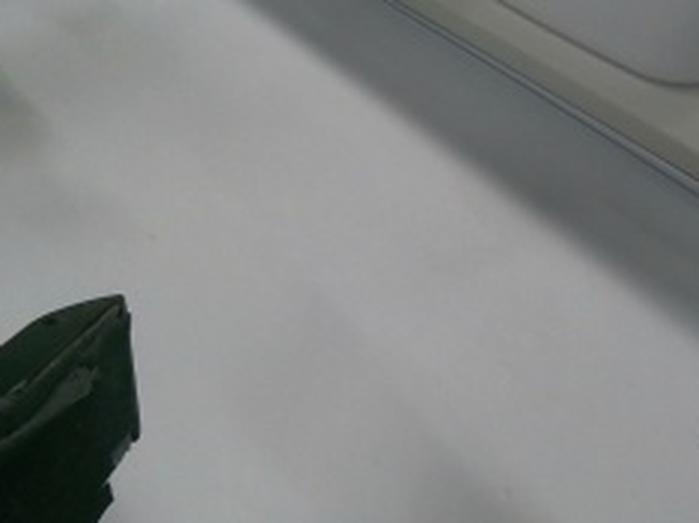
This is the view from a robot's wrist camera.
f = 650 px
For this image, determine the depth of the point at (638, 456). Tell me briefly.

Roughly 159 millimetres.

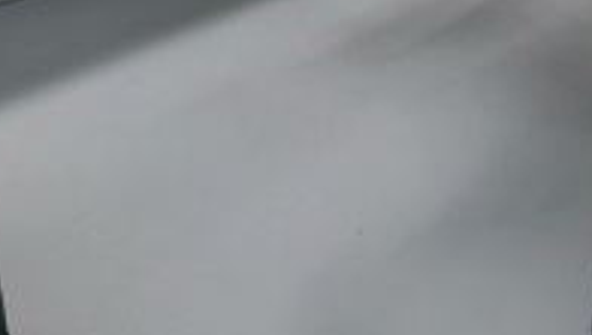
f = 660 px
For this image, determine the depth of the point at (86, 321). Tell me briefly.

Roughly 150 millimetres.

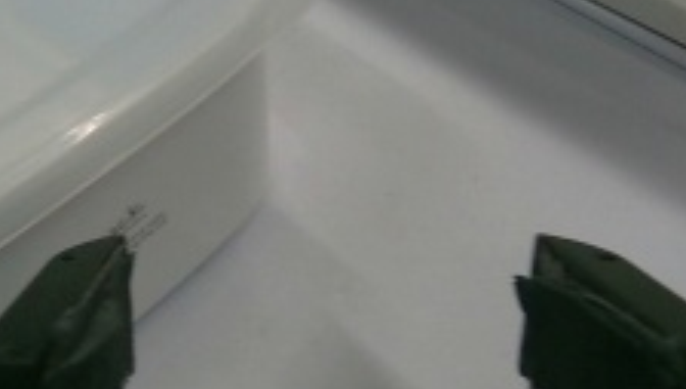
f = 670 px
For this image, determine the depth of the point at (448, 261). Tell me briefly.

Roughly 159 millimetres.

